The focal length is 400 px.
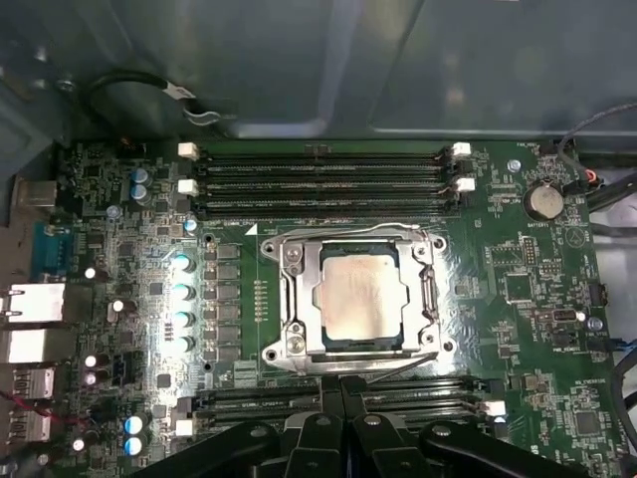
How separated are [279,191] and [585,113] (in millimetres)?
173

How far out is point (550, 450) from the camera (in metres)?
0.206

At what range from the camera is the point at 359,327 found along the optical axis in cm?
20.1

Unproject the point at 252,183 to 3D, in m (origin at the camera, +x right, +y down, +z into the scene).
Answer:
(-0.035, -0.033, 0.218)

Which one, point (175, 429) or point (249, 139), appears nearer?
point (175, 429)

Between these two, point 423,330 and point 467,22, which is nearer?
point 467,22

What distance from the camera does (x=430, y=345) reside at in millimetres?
204

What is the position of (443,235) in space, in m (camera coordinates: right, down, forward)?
(0.072, -0.004, 0.223)

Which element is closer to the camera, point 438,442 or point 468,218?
point 438,442

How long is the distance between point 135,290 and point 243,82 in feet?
0.383

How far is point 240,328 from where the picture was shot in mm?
203

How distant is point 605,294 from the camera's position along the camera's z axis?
0.723ft

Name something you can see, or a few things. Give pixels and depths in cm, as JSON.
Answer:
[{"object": "silver cpu cover", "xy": [304, 298], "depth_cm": 20.3}, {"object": "green motherboard", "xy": [518, 289], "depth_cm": 22.1}]

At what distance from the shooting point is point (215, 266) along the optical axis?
0.207 m

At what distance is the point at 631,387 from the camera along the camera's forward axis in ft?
0.747

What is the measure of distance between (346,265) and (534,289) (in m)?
0.110

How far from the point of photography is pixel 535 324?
21.8 cm

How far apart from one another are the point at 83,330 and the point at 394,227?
0.170m
